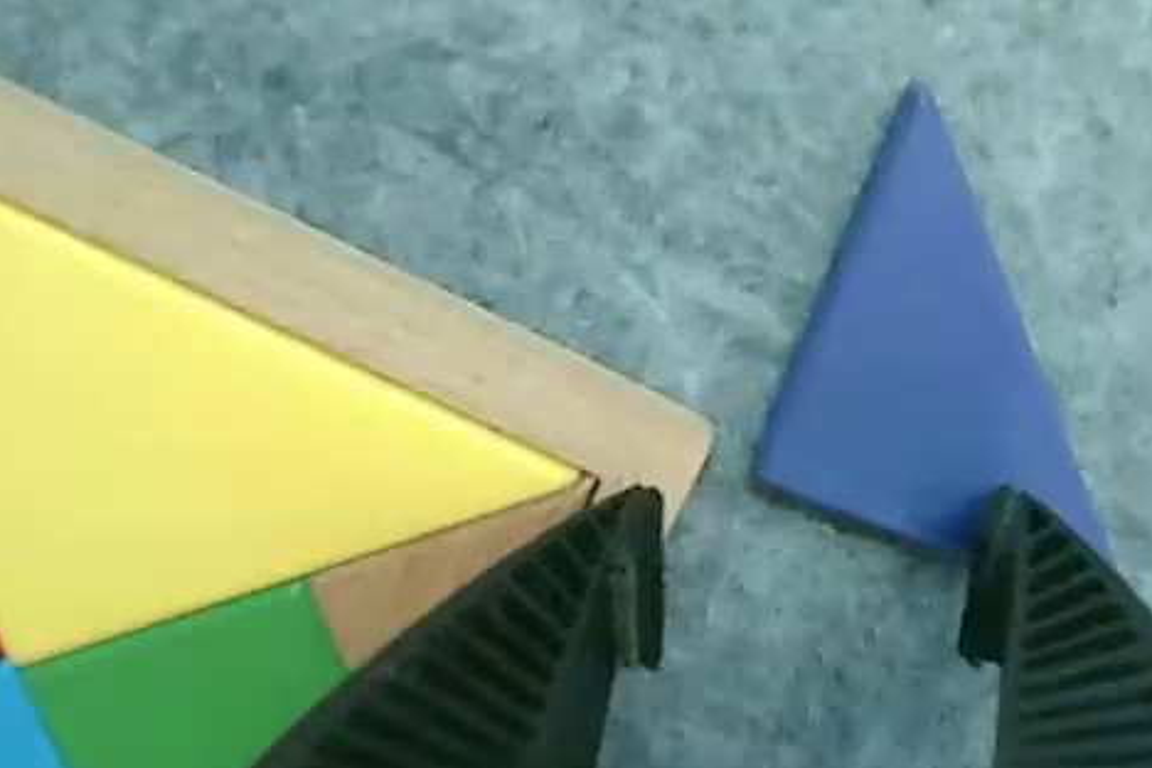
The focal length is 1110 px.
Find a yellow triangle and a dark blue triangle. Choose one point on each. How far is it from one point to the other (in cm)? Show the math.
Yellow triangle: at (139, 454), depth ≈ 12.3 cm
Dark blue triangle: at (914, 404), depth ≈ 13.0 cm
Difference across the image ≈ 8.7 cm
Depth difference = 13.0 - 12.3 = 0.7 cm
Straight-line distance = √(difference across the image² + depth difference²) = √(8.7² + 0.7²) = 8.7 cm
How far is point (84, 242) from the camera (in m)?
0.120
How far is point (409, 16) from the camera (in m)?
0.125
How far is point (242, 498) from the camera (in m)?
0.124
